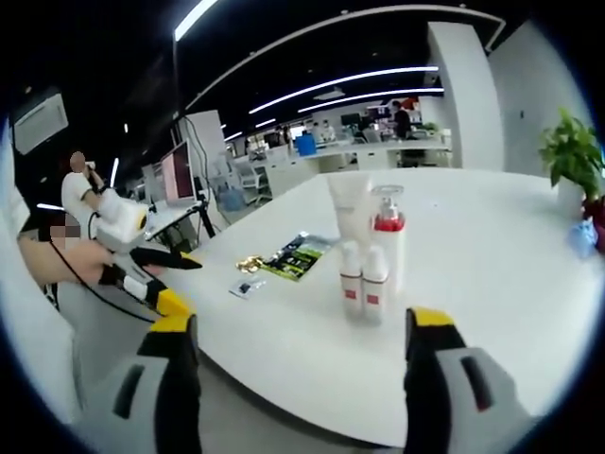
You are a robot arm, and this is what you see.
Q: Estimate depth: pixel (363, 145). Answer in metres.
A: 2.960 meters
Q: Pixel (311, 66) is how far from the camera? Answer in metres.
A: 3.115 meters
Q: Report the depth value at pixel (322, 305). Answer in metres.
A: 0.293 meters
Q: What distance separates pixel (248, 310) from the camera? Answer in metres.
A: 0.316 meters
